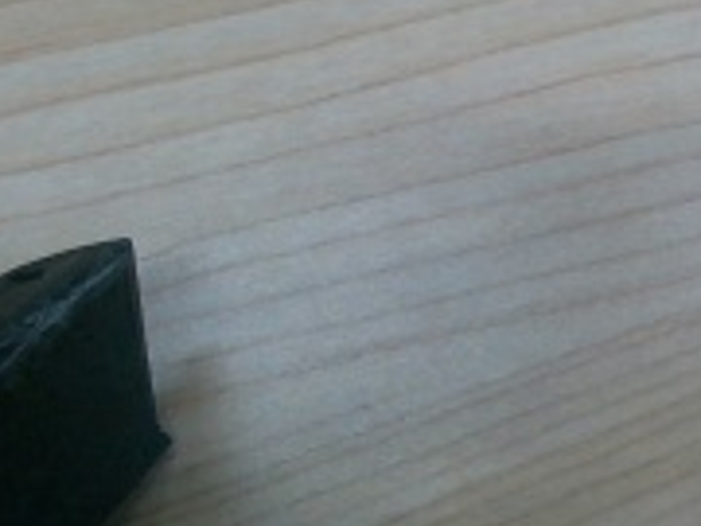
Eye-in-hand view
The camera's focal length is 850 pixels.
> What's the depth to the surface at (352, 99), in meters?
0.131 meters
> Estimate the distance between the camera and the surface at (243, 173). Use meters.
0.129 meters
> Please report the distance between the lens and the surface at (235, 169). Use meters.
0.129 meters
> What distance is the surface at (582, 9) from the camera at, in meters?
0.133 meters
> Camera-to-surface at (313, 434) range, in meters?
0.113 meters
